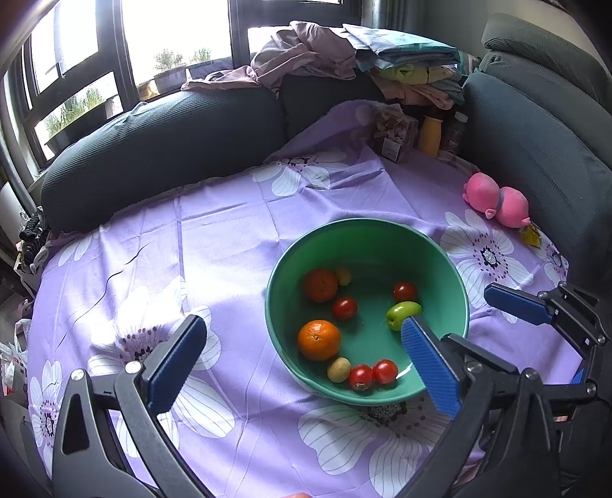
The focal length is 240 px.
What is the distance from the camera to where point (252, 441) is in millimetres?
177

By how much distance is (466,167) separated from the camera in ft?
1.725

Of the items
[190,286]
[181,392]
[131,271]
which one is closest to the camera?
[181,392]

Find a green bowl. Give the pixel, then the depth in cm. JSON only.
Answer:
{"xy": [367, 224], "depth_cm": 27.2}

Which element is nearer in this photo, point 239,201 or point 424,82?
point 239,201

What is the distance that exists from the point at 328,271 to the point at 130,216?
46.0cm

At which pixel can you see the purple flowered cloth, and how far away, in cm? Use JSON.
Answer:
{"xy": [191, 245], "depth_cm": 35.2}

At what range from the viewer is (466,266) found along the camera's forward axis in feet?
1.044

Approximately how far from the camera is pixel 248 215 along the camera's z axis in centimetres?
39.4

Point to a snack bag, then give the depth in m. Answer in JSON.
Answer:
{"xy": [394, 132], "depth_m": 0.471}

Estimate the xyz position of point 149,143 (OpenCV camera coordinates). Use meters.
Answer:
(-0.359, -0.245, 0.404)

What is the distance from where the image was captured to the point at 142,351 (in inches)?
8.77

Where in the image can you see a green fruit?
(402,314)

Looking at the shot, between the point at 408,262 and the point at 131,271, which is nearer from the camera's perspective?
the point at 408,262

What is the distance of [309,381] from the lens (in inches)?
6.31

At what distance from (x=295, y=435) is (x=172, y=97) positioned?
28.30 inches

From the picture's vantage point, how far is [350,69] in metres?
0.454

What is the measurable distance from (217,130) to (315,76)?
0.279 meters

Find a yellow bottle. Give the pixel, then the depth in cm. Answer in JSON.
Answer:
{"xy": [430, 136], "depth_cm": 54.1}

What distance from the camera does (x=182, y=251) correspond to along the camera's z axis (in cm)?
34.0

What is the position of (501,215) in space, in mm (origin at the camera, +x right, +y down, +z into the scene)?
(426, -78, 379)

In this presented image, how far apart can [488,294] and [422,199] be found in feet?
1.125

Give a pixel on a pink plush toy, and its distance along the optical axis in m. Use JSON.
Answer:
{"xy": [497, 205], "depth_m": 0.378}
